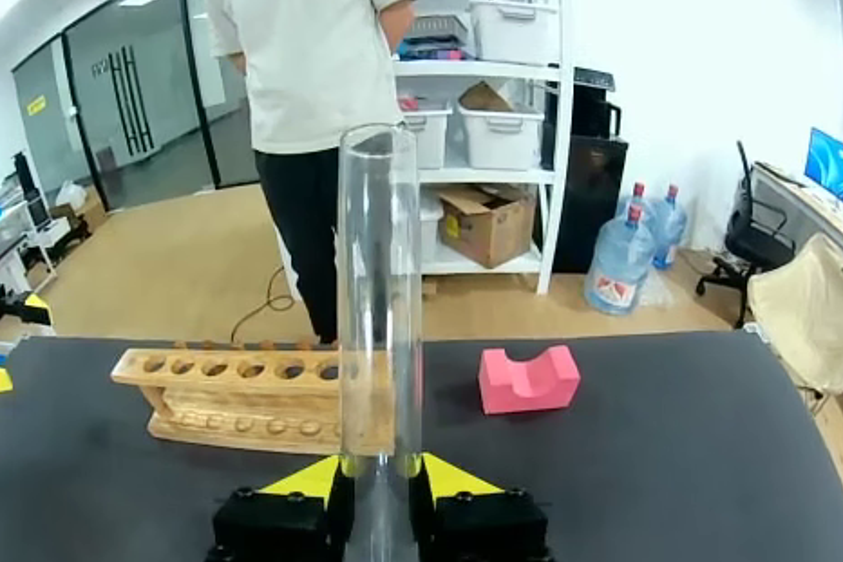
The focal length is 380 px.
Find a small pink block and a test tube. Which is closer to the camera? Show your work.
Small pink block: at (539, 385), depth: about 30.8 cm
Test tube: at (378, 261), depth: about 9.7 cm
Depths: 9.7 < 30.8
Closer: test tube
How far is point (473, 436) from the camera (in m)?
0.300
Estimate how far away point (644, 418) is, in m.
0.291
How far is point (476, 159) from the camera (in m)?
1.299
